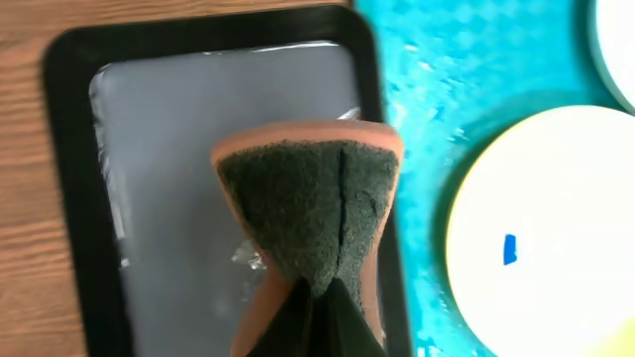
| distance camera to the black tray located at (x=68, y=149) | 18 centimetres |
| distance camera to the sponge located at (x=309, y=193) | 9 centimetres |
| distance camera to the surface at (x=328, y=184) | 9 centimetres |
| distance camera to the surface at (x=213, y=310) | 22 centimetres |
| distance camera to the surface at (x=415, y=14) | 22 centimetres |
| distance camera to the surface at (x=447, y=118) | 23 centimetres |
